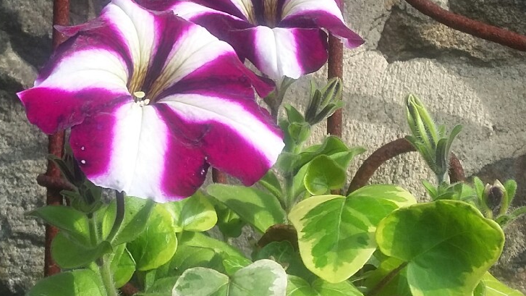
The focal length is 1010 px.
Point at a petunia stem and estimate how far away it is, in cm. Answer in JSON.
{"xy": [111, 289], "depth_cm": 39.8}
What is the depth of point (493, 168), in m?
0.510
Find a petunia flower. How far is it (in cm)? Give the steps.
Location: (153, 104)
Edges: (49, 65), (281, 148)
Size in pixels = √((281 - 49)² + (148 - 65)²) = 246 px
Real size ≈ 8.4 cm
Distance from the camera = focal length × real size / size in pixels = 1010 × 8.4 / 246 = 34.5 cm
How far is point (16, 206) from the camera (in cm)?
53.0
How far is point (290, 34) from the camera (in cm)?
39.4
